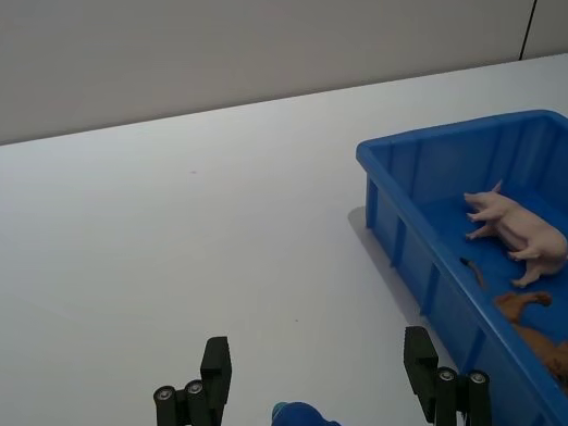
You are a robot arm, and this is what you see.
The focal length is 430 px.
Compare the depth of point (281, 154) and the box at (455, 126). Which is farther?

Point (281, 154)

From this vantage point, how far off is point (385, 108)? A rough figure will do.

52 centimetres

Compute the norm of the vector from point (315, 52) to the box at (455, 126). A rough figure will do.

27 centimetres

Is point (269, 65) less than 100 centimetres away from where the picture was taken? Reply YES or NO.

YES

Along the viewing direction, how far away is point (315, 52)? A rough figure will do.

54 centimetres

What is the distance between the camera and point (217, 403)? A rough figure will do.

16 centimetres

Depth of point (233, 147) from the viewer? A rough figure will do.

46 centimetres

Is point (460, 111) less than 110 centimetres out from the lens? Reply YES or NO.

YES

